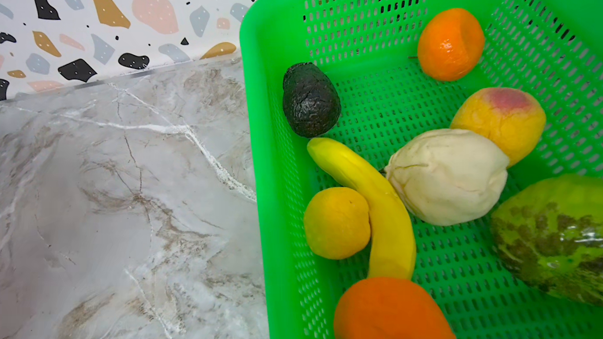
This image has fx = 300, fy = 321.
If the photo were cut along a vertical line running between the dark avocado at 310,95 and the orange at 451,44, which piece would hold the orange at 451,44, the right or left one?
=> right
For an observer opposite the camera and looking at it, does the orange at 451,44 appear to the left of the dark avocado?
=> yes
